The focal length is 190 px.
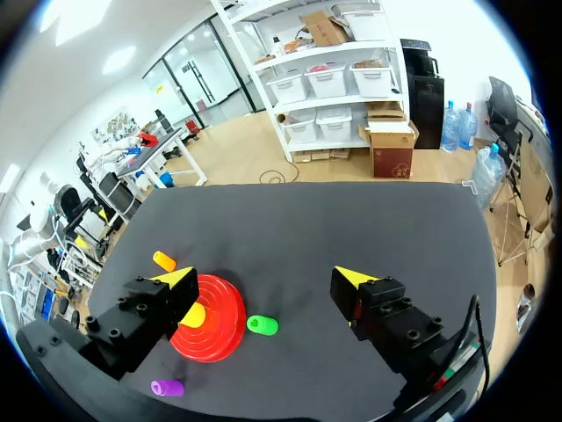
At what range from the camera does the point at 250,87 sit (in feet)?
10.747

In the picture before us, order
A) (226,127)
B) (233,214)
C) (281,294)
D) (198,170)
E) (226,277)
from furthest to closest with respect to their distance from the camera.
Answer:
1. (226,127)
2. (198,170)
3. (233,214)
4. (226,277)
5. (281,294)

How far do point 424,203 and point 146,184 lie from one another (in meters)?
3.566

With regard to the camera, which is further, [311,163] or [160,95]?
[160,95]

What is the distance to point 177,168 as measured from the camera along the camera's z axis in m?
2.813

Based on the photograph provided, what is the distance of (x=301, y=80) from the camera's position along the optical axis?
52.80 inches

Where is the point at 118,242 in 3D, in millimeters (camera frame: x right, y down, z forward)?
(-692, 166, 620)

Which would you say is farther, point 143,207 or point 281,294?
point 143,207

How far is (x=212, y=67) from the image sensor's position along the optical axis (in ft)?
10.075

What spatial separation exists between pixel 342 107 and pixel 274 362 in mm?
1932

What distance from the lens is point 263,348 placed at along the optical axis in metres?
0.220

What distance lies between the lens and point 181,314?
3.47 inches

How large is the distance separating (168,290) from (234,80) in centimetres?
426.5

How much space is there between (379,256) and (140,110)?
5205 mm

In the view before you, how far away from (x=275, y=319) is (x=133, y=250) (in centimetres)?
56.8

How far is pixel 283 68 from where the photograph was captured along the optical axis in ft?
4.908

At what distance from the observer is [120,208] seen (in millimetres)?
1747

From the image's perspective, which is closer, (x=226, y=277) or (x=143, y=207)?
(x=226, y=277)

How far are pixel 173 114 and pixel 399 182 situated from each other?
16.946 ft

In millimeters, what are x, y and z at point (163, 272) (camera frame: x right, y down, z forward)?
(-277, 172, 401)

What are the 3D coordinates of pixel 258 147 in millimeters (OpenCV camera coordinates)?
(-153, -730, 2246)

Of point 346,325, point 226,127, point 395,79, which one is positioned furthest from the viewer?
point 226,127

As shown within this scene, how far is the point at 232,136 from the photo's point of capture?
284.8 cm
